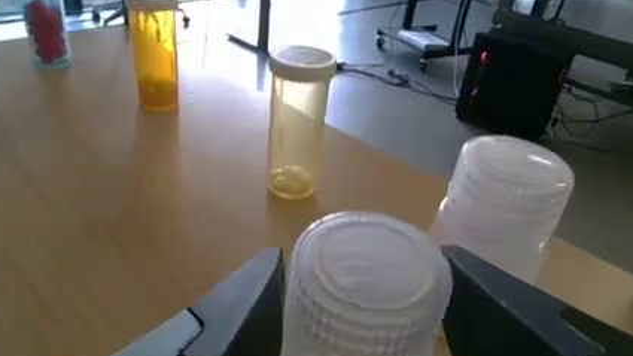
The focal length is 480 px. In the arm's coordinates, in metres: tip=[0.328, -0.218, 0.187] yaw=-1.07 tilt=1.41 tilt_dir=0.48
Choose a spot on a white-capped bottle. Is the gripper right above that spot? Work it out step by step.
White-capped bottle: at (361, 304)
Where the gripper would land: (369, 263)
Error right in the picture ≈ -0.004 m
Error up in the picture ≈ -0.022 m
Picture right, in the arm's axes = (cos(yaw), sin(yaw)) = (cos(-1.07), sin(-1.07)) = (0.480, -0.877)
Picture up, in the arm's axes = (-sin(yaw), cos(yaw)) = (0.877, 0.480)
Move = error right * picture right + error up * picture up = -0.004 * (0.480, -0.877) + (-0.022) * (0.877, 0.480) = (-0.021, -0.007) m
Target = tip + move = (0.328, -0.218) + (-0.021, -0.007) = (0.307, -0.225) m
Distance to move = sqrt((-0.021)^2 + (-0.007)^2) = 0.022 m
Lined up (within 0.02 m)? 0.022 >= 0.02, so no
